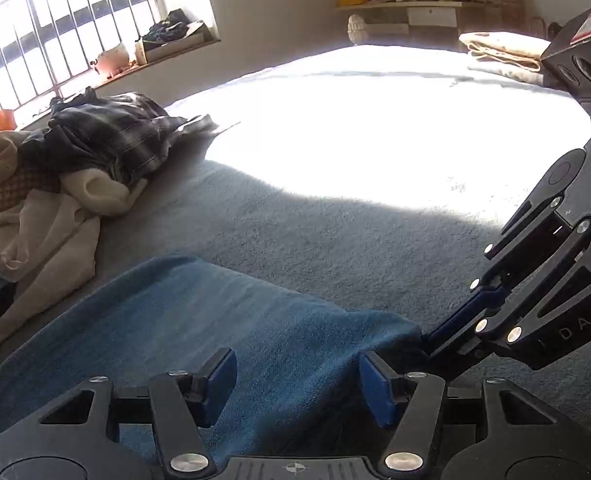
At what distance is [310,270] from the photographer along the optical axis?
0.957 ft

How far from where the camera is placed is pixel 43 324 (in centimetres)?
30.9

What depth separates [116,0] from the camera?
71.30 inches

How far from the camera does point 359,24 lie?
51.65 inches

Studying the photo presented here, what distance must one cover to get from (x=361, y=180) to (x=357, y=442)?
28.8 centimetres

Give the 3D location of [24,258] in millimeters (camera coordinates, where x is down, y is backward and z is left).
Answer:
(13, -331, 313)

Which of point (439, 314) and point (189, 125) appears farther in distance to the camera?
point (189, 125)

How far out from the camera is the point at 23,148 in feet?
1.41

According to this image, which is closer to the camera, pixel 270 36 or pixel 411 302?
pixel 411 302

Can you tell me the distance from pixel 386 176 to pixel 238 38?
1691 mm

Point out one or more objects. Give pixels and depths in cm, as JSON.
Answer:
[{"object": "grey bed cover", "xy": [344, 245], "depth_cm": 31.0}, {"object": "folded blue denim garment", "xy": [247, 322], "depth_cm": 22.0}]

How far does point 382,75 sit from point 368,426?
820 millimetres

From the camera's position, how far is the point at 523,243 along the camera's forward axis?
6.16 inches

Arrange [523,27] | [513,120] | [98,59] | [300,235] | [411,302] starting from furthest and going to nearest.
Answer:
1. [98,59]
2. [523,27]
3. [513,120]
4. [300,235]
5. [411,302]

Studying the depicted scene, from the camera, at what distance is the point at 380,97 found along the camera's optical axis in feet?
2.11

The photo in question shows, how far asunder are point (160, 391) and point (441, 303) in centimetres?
20.4

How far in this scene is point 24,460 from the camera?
4.5cm

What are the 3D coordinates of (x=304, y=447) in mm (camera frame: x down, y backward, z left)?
(93, -144, -4)
